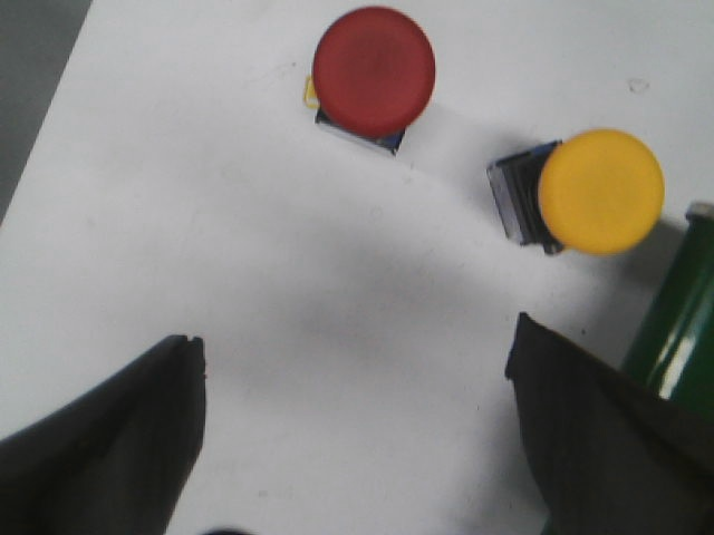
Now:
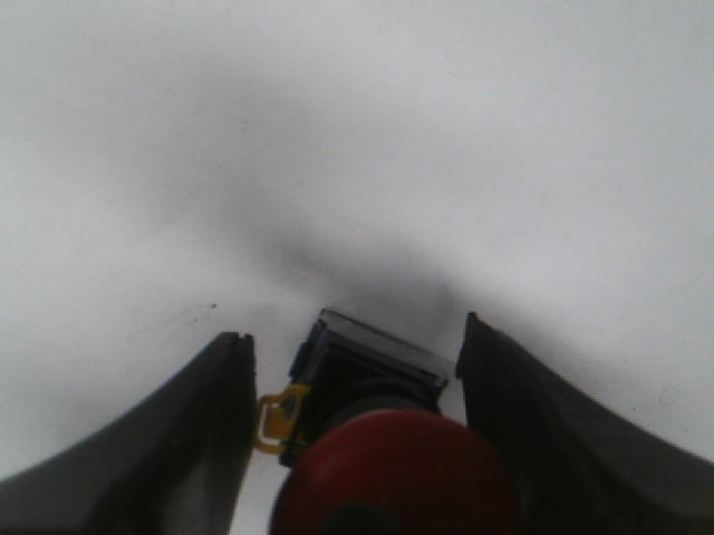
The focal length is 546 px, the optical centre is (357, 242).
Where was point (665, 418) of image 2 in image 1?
hidden
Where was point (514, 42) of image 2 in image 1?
out of view
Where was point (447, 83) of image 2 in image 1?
out of view
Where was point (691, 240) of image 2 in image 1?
[601, 18]
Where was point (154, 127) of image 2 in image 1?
out of view
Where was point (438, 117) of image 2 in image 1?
out of view
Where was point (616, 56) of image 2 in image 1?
out of view
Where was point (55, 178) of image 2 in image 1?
out of view
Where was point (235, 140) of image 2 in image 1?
out of view
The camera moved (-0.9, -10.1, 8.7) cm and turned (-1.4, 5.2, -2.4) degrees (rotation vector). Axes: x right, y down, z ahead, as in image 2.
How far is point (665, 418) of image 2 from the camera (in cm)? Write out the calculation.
Match in image 1: hidden, so can't triangulate
Depth by eye ~ 16.8 cm
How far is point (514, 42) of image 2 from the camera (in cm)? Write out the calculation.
Match in image 1: out of view, so can't triangulate
Depth by eye ~ 15.4 cm
